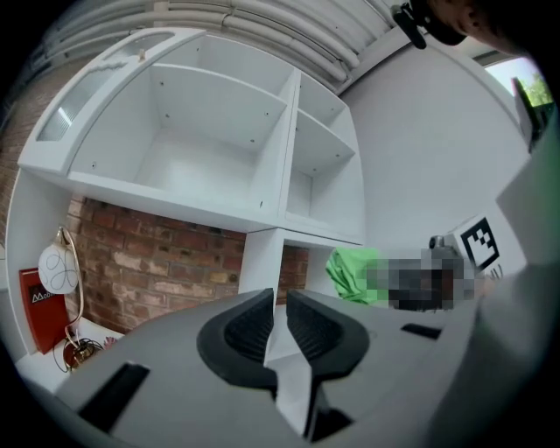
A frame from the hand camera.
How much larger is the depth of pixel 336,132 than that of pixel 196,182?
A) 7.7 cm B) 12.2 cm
B
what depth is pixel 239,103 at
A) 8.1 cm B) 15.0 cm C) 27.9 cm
C
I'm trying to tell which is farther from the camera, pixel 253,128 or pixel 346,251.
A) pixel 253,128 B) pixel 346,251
A
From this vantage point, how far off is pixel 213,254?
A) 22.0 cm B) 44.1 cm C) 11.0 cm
B
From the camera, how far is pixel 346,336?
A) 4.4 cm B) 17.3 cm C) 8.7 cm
A
